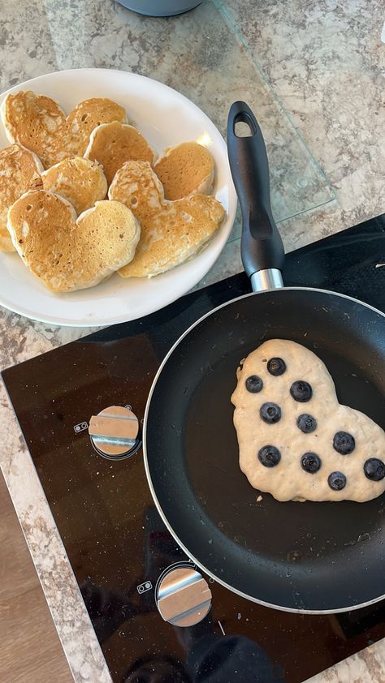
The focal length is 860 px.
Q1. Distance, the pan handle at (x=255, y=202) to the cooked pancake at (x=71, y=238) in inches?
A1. 6.3 inches.

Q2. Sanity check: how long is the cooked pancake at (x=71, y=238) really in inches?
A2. 4.2 inches.

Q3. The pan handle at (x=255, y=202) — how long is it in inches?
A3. 6.3 inches.

